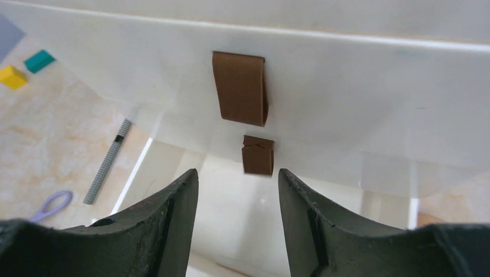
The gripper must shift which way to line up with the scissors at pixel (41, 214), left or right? Left, judging by the image.
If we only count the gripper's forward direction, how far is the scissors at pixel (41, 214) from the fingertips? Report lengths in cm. 4.7 centimetres or so.
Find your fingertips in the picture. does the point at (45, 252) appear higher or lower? In the picture, the point at (45, 252) appears lower than the fingertips.
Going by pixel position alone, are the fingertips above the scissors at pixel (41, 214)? Yes.
